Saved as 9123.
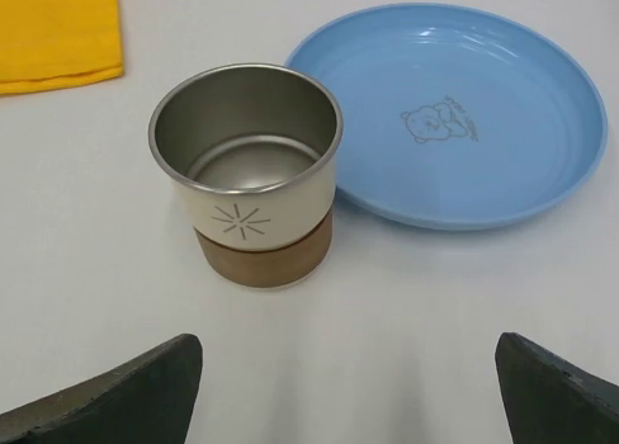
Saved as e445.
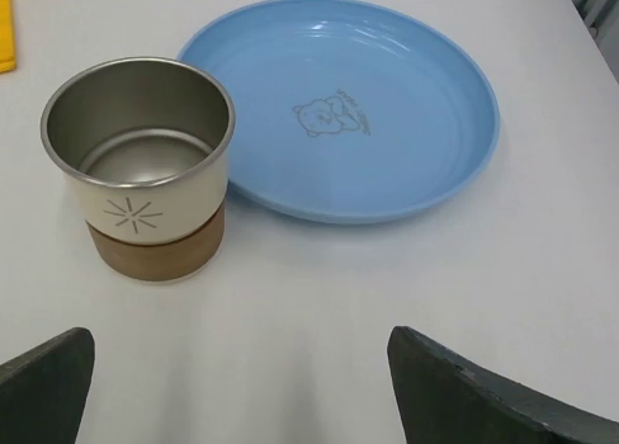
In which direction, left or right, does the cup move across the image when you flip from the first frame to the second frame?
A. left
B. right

A. left

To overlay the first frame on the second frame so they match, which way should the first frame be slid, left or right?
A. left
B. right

A. left

